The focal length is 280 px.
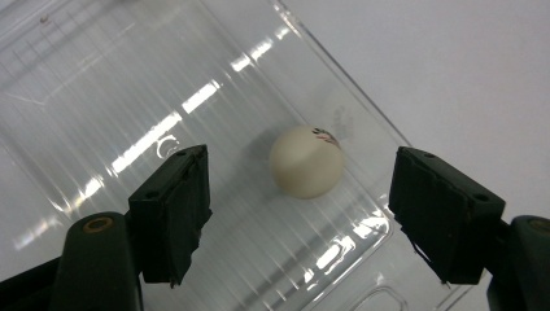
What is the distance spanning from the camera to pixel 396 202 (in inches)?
3.85

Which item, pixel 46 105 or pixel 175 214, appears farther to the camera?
pixel 46 105

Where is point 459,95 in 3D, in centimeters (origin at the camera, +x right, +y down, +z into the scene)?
(12.4, -4.1, 18.7)

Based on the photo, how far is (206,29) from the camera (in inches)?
7.25

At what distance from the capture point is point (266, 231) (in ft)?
0.574

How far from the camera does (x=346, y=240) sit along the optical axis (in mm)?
177

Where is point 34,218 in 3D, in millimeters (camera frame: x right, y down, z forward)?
(-148, 38, 172)

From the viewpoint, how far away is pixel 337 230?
176 millimetres

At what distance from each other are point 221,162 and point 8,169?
0.132 meters

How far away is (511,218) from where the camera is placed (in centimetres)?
18.3

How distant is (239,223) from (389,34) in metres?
0.160

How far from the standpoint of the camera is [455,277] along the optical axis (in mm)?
73

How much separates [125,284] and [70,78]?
180 mm

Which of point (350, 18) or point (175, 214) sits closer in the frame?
point (175, 214)

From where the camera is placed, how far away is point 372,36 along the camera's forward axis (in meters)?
0.188

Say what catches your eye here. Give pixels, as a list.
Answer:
- clear plastic tray (97,83)
- smooth white ball (306,160)

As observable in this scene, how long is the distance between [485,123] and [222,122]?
0.175m
